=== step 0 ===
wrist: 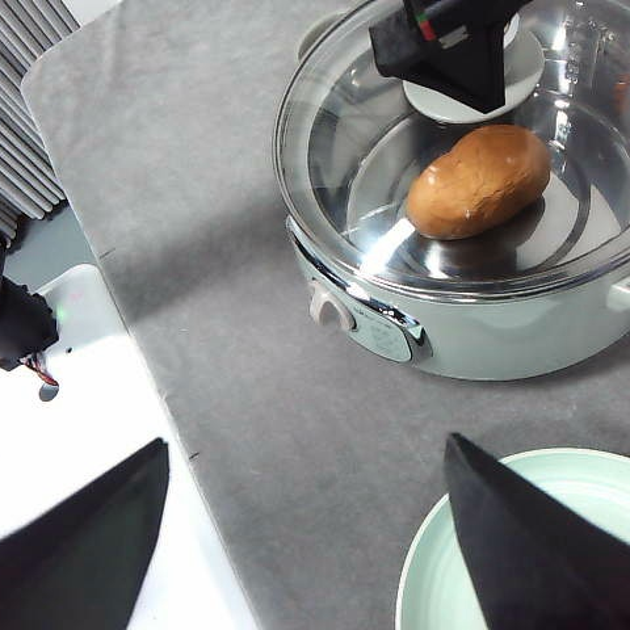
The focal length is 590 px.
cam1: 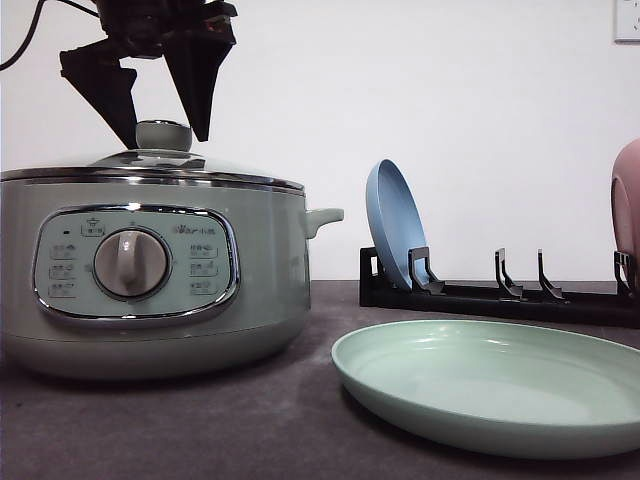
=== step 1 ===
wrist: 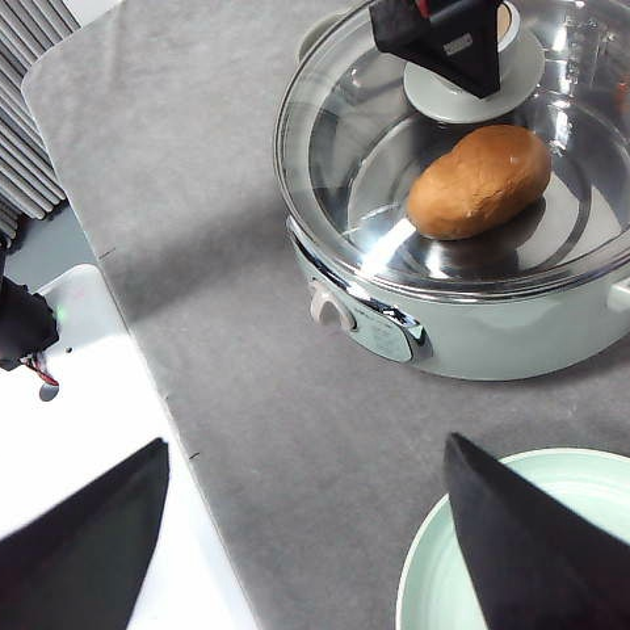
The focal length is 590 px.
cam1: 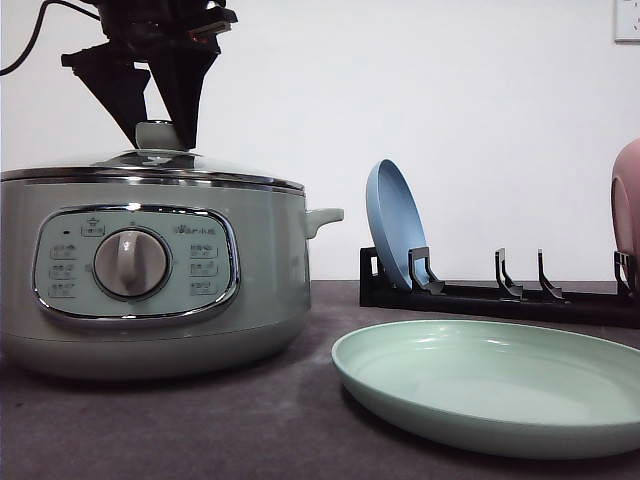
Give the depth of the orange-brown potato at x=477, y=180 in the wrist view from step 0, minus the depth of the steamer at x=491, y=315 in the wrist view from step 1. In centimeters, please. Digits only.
6.1

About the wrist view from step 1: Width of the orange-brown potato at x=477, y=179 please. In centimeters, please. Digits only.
5.9

